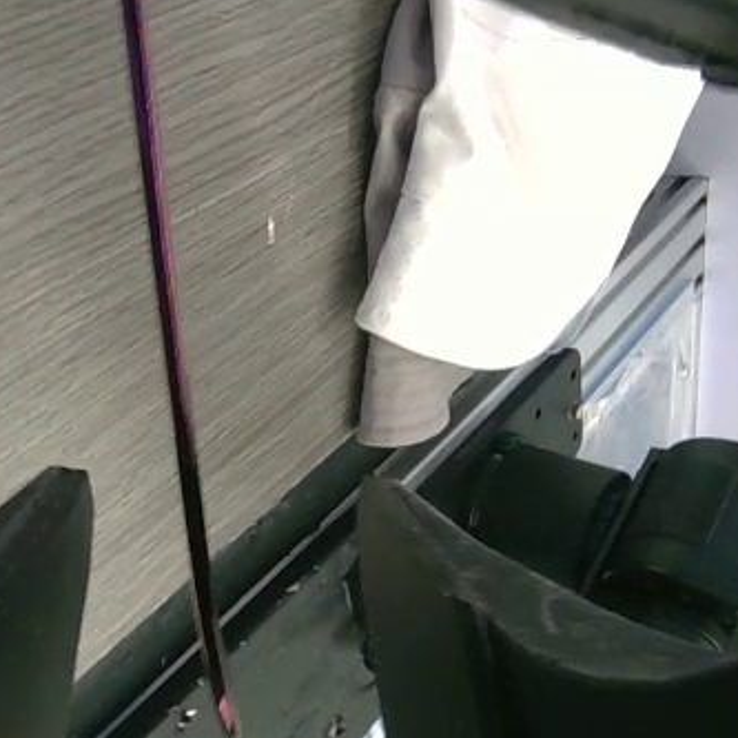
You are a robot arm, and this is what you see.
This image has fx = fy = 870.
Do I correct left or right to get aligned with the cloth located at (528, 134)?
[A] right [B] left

A

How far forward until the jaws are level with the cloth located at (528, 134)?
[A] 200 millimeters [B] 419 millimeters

A

